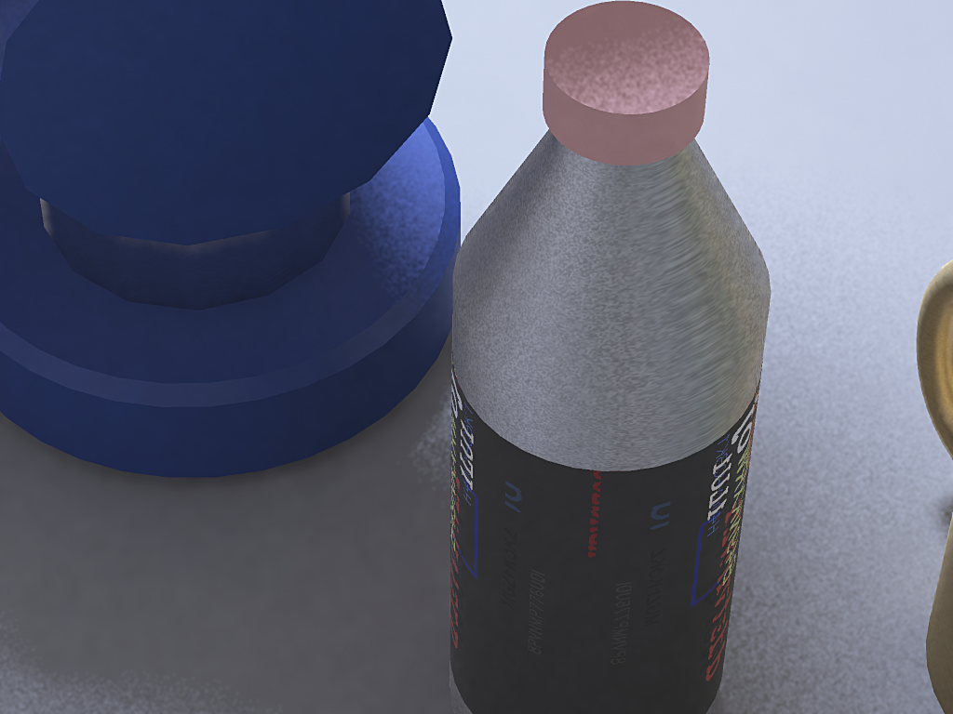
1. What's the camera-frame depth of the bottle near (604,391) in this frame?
Approximately 0.556 m.
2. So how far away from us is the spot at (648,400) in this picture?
Approximately 0.557 m.
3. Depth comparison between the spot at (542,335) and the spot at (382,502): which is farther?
The spot at (382,502).
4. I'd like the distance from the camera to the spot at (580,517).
Approximately 0.584 m.
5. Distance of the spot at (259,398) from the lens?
Approximately 0.700 m.
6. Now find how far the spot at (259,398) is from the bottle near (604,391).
Approximately 0.163 m.
